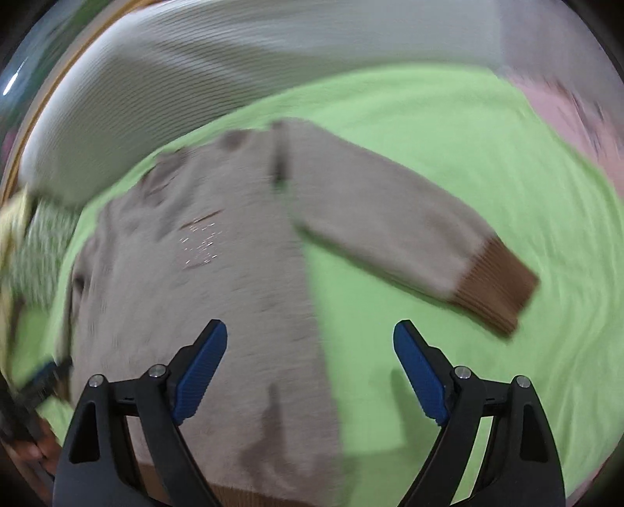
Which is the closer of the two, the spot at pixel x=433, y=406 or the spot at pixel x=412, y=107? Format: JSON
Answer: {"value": "spot at pixel x=433, y=406"}
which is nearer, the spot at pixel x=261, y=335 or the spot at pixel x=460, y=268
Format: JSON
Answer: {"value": "spot at pixel x=460, y=268"}
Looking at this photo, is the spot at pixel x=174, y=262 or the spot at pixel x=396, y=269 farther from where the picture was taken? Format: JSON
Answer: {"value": "spot at pixel x=174, y=262"}
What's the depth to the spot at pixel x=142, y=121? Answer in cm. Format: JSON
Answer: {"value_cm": 35.0}
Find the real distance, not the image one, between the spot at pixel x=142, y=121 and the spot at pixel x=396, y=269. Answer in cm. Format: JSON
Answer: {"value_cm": 53.4}
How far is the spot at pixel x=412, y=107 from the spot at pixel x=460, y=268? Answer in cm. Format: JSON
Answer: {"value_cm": 29.8}
